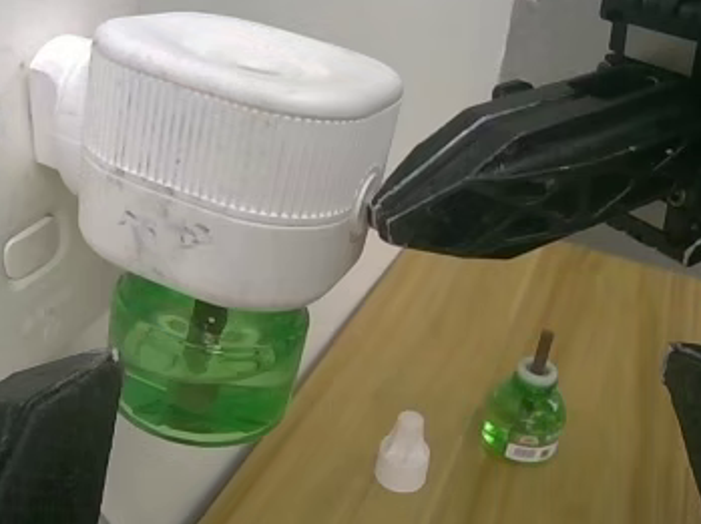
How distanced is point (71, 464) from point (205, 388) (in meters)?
0.080

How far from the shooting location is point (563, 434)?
17.65 inches

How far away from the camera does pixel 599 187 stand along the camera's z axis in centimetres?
16.1

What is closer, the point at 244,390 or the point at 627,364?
the point at 244,390

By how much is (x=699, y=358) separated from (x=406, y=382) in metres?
0.390

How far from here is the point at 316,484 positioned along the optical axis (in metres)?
0.400

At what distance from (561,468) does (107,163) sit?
34.8 cm

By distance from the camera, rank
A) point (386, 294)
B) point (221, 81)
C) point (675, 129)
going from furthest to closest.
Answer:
point (386, 294) > point (675, 129) > point (221, 81)

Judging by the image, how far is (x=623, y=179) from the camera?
16.3 centimetres

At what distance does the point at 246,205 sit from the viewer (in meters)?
0.139

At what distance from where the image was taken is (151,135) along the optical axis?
13.9cm

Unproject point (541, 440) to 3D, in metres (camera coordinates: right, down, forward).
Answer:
(0.102, 0.096, 0.422)

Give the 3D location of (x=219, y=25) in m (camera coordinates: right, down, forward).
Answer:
(-0.027, -0.049, 0.166)

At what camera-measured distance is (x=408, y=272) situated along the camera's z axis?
0.588 metres

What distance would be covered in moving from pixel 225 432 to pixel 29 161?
0.235ft

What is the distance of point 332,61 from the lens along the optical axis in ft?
0.521

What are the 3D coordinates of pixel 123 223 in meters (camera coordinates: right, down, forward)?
(-0.043, -0.007, 0.148)

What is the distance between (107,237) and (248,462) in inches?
10.95

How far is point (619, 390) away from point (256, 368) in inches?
14.85

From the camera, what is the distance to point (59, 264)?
187 mm

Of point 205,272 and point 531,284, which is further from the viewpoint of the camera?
point 531,284

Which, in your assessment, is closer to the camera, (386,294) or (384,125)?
(384,125)

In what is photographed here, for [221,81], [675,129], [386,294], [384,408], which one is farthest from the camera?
[386,294]
